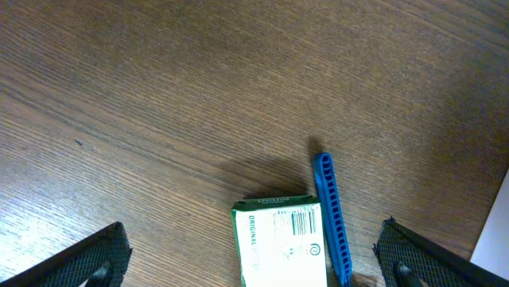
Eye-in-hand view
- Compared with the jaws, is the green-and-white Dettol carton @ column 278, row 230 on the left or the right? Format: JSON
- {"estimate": "right"}
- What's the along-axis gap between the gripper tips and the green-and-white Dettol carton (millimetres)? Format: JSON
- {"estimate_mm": 46}
